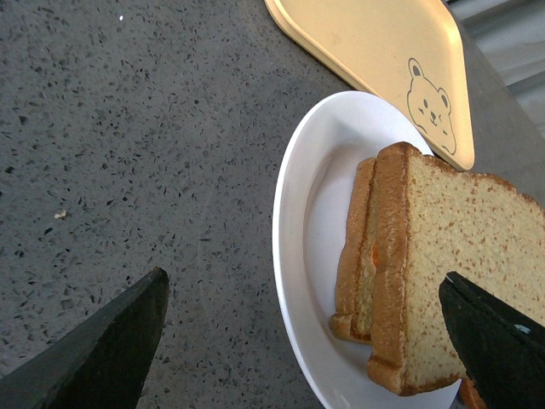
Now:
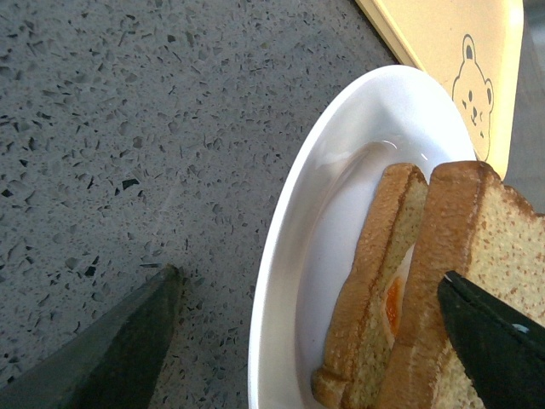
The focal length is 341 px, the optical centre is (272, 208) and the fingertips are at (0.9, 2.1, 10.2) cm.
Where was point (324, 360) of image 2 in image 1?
[336, 308]
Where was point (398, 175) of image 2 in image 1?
[366, 167]
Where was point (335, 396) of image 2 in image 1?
[346, 325]
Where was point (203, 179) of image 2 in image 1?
[228, 184]
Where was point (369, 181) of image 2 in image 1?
[346, 176]
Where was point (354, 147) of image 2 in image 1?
[324, 152]
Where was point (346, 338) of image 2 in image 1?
[347, 286]
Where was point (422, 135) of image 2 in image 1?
[377, 136]
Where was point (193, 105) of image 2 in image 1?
[215, 139]
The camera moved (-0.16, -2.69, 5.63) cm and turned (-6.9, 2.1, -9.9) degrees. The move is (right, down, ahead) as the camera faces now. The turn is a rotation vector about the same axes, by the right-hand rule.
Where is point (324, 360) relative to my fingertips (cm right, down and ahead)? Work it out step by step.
In image 1: (336, 308)
Lens distortion: small
Corrected for the turn = (336, 308) rotated by (6.9, -2.1, 9.9) degrees = (308, 273)
Disparity in y = 273 - 360 = -87 px
Pixels from centre = 273 - 208 = 65 px
Depth = (focal length · move down - pixels from centre · move ahead) / disparity = (341 · (-2.69) - 65 · 5.63) / (-87) = (-917.29 - 365.95) / (-87) = -1283.24 / (-87) = 14.7 cm
Right of the camera = (x - centre x) · depth / focal length = (324 - 272) · 14.7 / 341 = 2.2 cm
Down from the camera = (y - centre y) · depth / focal length = (360 - 208) · 14.7 / 341 = 6.6 cm
Offset = (right, down, depth) - fingertips = (2.2, 6.6, 14.7) - (0.9, 2.1, 10.2) = (1.3, 4.5, 4.5) cm
Between the fingers? no
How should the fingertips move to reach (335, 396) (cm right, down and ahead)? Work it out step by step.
In image 1: (346, 325)
Lens distortion: small
Corrected for the turn = (346, 325) rotated by (6.9, -2.1, 9.9) degrees = (314, 290)
Disparity in y = 290 - 396 = -106 px
Pixels from centre = 290 - 208 = 82 px
Depth = (focal length · move down - pixels from centre · move ahead) / disparity = (341 · (-2.69) - 82 · 5.63) / (-106) = (-917.29 - 461.66) / (-106) = -1378.95 / (-106) = 13.0 cm
Right of the camera = (x - centre x) · depth / focal length = (335 - 272) · 13.0 / 341 = 2.4 cm
Down from the camera = (y - centre y) · depth / focal length = (396 - 208) · 13.0 / 341 = 7.2 cm
Offset = (right, down, depth) - fingertips = (2.4, 7.2, 13.0) - (0.9, 2.1, 10.2) = (1.5, 5.1, 2.8) cm
Between the fingers? no
